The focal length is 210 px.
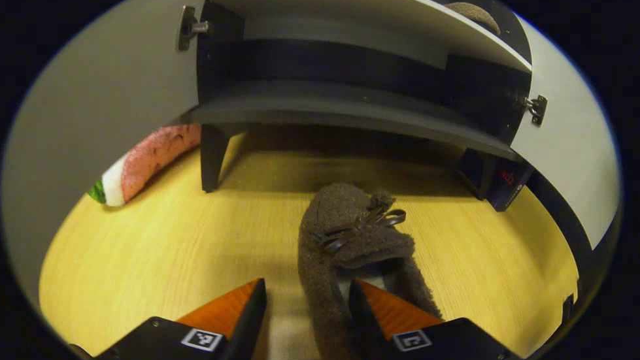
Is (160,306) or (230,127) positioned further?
(230,127)

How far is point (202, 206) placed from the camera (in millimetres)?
227

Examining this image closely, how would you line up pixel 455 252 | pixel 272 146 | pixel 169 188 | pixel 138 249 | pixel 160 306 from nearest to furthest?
pixel 160 306 < pixel 138 249 < pixel 455 252 < pixel 169 188 < pixel 272 146

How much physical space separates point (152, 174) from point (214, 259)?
0.197 m

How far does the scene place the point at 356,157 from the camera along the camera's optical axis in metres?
0.355

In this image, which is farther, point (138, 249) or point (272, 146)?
point (272, 146)

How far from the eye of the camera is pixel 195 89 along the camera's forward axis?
0.509ft

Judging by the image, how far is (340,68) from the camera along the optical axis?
394mm

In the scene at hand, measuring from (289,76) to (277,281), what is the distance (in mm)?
424

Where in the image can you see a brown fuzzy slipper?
(348, 242)

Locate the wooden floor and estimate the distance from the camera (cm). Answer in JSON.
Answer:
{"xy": [152, 247], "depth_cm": 16.4}

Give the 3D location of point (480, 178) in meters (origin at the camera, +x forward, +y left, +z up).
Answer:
(0.293, -0.286, 0.013)

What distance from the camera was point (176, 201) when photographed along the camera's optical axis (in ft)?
0.749

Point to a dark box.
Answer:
(505, 182)

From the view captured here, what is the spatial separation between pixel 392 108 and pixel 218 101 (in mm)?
209

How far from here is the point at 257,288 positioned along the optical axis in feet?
0.407

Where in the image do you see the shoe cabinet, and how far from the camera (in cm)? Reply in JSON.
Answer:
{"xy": [348, 107], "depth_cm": 21.4}

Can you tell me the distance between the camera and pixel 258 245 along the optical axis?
0.633ft

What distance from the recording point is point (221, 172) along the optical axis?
28.6 cm

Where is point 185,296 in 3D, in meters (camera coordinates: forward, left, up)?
(0.130, 0.120, -0.116)

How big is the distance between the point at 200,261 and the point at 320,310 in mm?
127
